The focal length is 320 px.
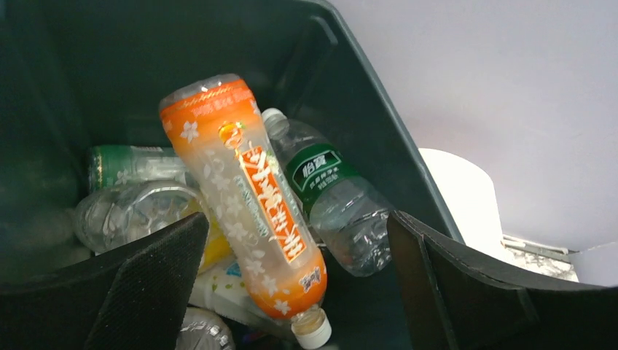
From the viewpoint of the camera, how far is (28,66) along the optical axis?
0.218 meters

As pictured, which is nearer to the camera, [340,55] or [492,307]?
[492,307]

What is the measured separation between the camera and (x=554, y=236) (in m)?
0.818

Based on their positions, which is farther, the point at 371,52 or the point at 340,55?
the point at 371,52

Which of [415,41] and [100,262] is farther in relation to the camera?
[415,41]

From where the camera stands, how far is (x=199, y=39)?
0.943 feet

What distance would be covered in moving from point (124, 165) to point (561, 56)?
0.511m

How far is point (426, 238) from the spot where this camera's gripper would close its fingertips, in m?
0.063

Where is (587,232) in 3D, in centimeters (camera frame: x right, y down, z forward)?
(69.1, 13.3, 78.4)

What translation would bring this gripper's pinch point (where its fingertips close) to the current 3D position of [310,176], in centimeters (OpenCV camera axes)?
(0.6, -2.0, 13.2)

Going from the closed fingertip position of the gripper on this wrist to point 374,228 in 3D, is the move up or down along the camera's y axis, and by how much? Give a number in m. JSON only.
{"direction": "down", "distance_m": 0.020}

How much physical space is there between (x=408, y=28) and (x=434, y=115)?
155 millimetres

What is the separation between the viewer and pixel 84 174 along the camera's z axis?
1.087ft

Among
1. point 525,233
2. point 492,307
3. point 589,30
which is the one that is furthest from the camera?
point 525,233

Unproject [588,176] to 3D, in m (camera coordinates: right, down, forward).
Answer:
(0.508, -0.005, 0.573)

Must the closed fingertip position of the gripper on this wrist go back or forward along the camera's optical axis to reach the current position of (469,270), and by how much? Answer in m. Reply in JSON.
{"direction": "back", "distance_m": 0.071}

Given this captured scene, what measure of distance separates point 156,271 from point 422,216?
0.676 ft

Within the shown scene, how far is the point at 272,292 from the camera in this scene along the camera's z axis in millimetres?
201

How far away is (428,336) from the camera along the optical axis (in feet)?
0.336

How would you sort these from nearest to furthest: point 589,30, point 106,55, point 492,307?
point 492,307 < point 106,55 < point 589,30

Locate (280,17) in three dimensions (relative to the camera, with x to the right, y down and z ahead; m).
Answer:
(-0.030, -0.155, 0.301)

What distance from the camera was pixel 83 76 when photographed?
0.275m

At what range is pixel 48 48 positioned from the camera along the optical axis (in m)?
0.237

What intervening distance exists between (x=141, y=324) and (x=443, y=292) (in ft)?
0.290

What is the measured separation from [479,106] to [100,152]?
0.481m

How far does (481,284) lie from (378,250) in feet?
0.580

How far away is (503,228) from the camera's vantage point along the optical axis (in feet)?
2.594
